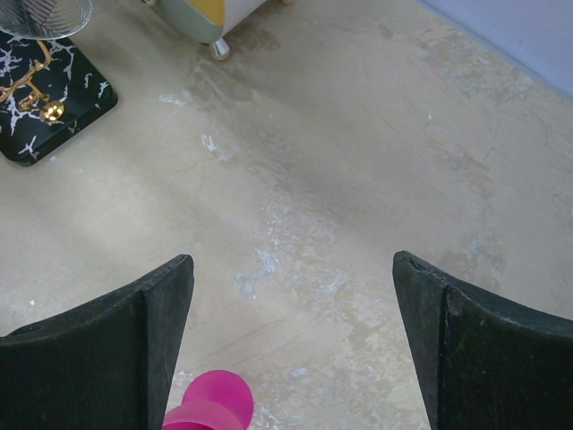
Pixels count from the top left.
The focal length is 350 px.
At what distance from the camera does the spot at (150, 283) appear (centimeters)?
Answer:
10.9
At what distance from the camera does the spot at (196, 79) appear (centimeters)?
Answer:
44.5
At what distance from the camera does the spot at (502, 34) appear (centimeters)?
Answer:
49.0
At what distance from the camera does the spot at (169, 174) appear (centimeters)?
Answer:
41.7
At what distance from the camera does the spot at (495, 209) appear (centimeters)?
Answer:
43.8
